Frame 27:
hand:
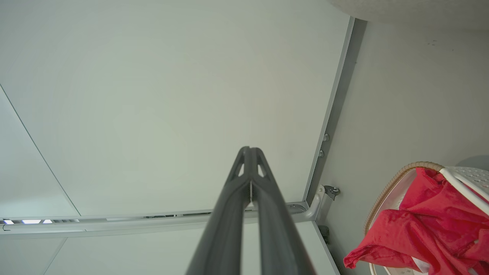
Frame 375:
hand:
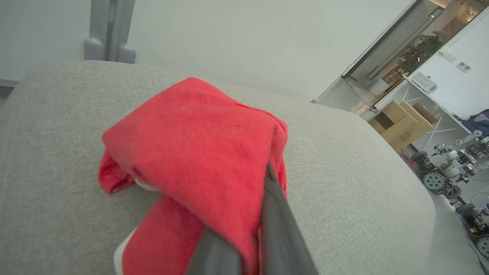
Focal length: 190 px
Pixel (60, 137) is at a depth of 17.0 centimetres.
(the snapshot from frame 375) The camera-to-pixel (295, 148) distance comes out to 31.6 centimetres.
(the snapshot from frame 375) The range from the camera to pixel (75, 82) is 21.5 centimetres.
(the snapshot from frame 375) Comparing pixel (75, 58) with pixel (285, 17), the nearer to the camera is pixel (75, 58).
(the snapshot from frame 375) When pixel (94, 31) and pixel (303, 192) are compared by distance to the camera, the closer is pixel (303, 192).
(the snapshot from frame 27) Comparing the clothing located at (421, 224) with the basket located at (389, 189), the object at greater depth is the basket.
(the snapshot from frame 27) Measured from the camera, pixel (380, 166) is 59.5 centimetres away.
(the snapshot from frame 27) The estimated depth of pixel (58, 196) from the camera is 76.6 centimetres.
